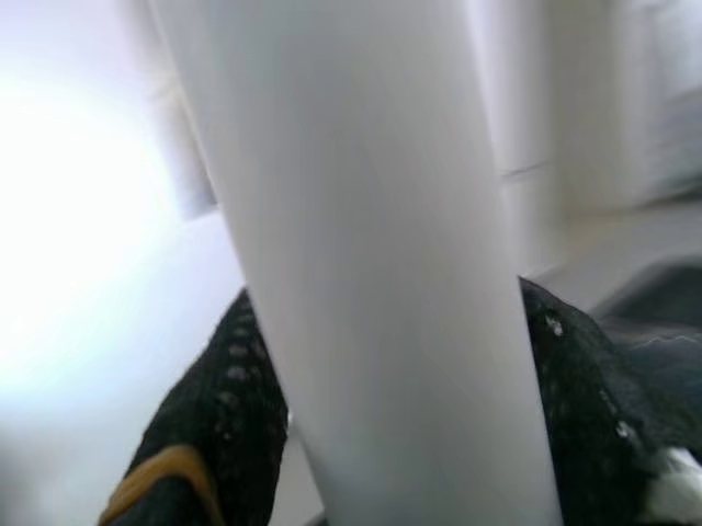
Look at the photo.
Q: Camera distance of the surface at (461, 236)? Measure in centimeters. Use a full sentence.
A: The distance from the camera to the surface at (461, 236) is 5.7 centimeters.
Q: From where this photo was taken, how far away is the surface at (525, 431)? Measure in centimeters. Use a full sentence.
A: The z-distance from the camera to the surface at (525, 431) is 6.2 centimeters.
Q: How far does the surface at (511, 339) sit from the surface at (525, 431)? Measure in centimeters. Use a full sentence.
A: The direct distance between the surface at (525, 431) and the surface at (511, 339) works out to 1.3 centimeters.
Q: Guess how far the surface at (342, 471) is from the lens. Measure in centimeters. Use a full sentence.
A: From the viewpoint of this photo, the surface at (342, 471) is 6.1 centimeters away.
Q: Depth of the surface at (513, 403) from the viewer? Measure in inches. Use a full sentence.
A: From where the picture was taken, the surface at (513, 403) is about 2.4 inches away.
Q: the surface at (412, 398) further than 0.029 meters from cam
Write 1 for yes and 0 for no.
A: 1
